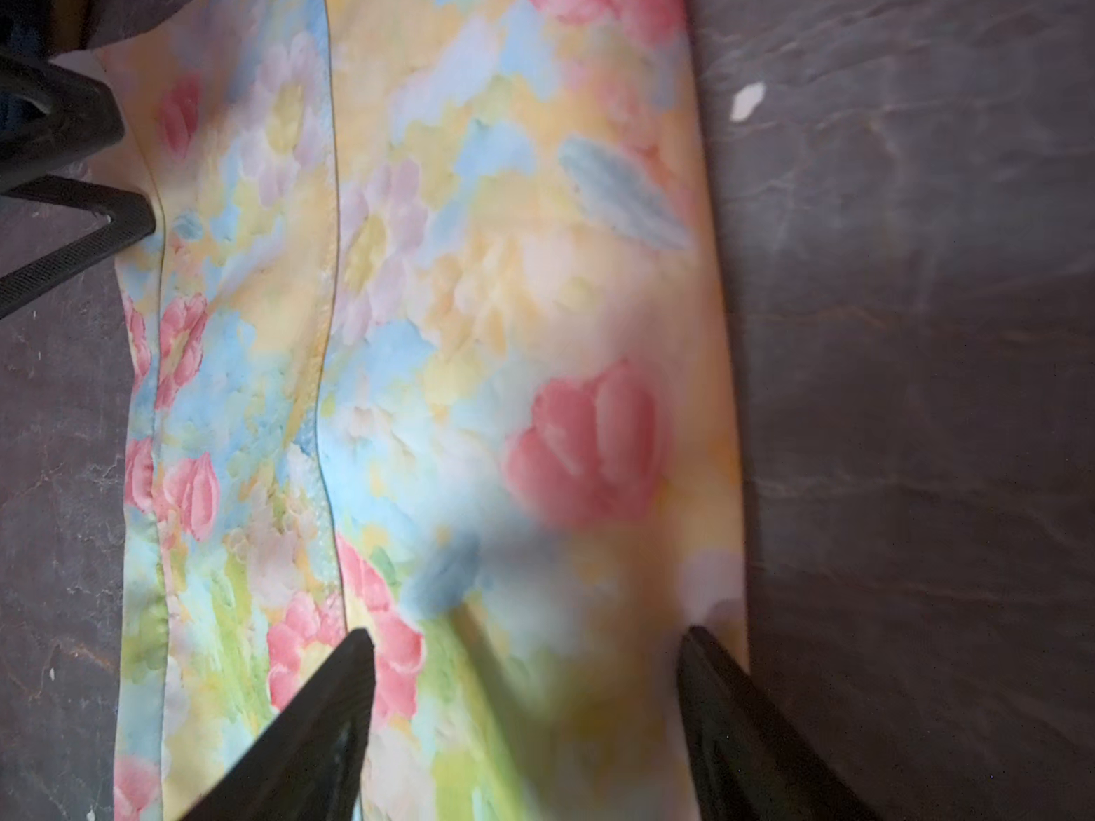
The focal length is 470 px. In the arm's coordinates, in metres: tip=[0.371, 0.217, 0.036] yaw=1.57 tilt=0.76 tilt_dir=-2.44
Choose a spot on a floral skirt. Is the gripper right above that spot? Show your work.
Floral skirt: pixel (431, 454)
Where the gripper would land: (521, 660)
Gap right in the image: about -0.021 m
Gap up in the image: about 0.039 m
Image right, in the arm's axes = (cos(yaw), sin(yaw)) = (cos(1.57), sin(1.57)) = (0.001, 1.000)
Image up, in the arm's axes = (-sin(yaw), cos(yaw)) = (-1.000, 0.001)
Move = gap right * image right + gap up * image up = -0.021 * (0.001, 1.000) + 0.039 * (-1.000, 0.001) = (-0.039, -0.021) m
Goal = tip + move = (0.371, 0.217) + (-0.039, -0.021) = (0.332, 0.196) m
Distance to move = sqrt((-0.039)^2 + (-0.021)^2) = 0.044 m
Lined up (within 0.02 m)? 0.044 >= 0.02, so no
